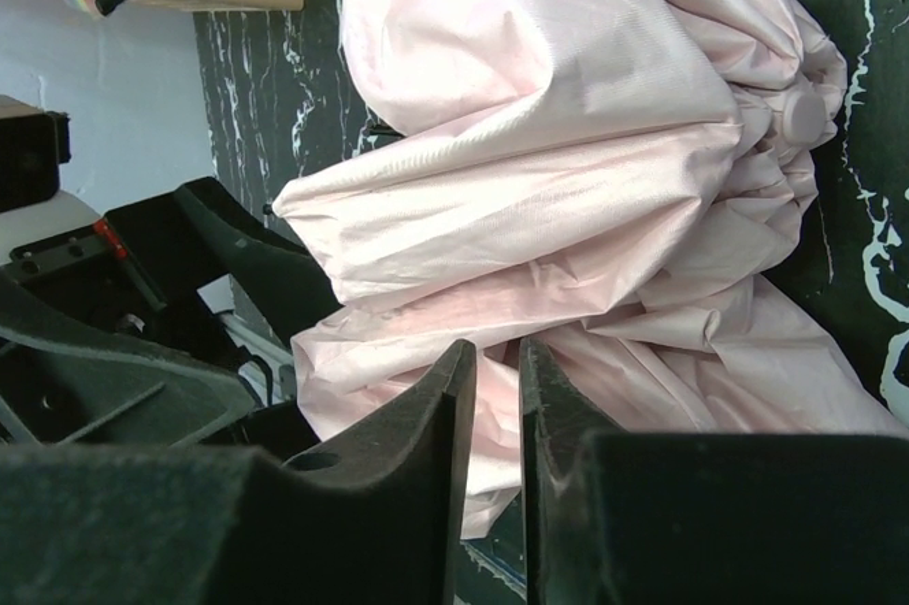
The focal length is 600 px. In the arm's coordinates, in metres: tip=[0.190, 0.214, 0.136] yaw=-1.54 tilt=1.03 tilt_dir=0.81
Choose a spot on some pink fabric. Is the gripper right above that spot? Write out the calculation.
Pink fabric: pixel (603, 78)
Spot straight below the gripper: (613, 318)
Offset right in the picture ≈ 0.012 m
Offset up in the picture ≈ 0.067 m
Picture right, in the arm's axes = (cos(yaw), sin(yaw)) = (cos(-1.54), sin(-1.54)) = (0.031, -1.000)
Picture up, in the arm's axes = (-sin(yaw), cos(yaw)) = (1.000, 0.031)
Move = offset right * picture right + offset up * picture up = 0.012 * (0.031, -1.000) + 0.067 * (1.000, 0.031) = (0.067, -0.010) m
New position = tip + move = (0.190, 0.214) + (0.067, -0.010) = (0.257, 0.204) m
Distance to move = sqrt(0.067^2 + (-0.010)^2) = 0.068 m
Lined up (within 0.02 m)? 0.068 >= 0.02, so no
